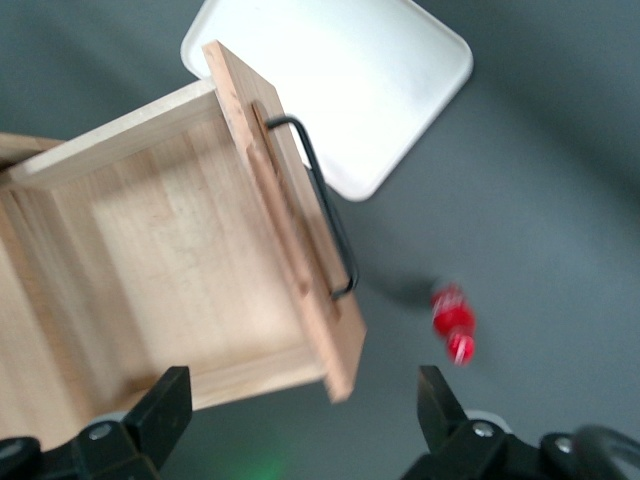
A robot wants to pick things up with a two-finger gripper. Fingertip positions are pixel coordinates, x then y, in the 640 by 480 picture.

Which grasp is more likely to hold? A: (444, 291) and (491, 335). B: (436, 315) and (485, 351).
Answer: B

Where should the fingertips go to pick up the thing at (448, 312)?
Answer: [[434, 337], [480, 326]]

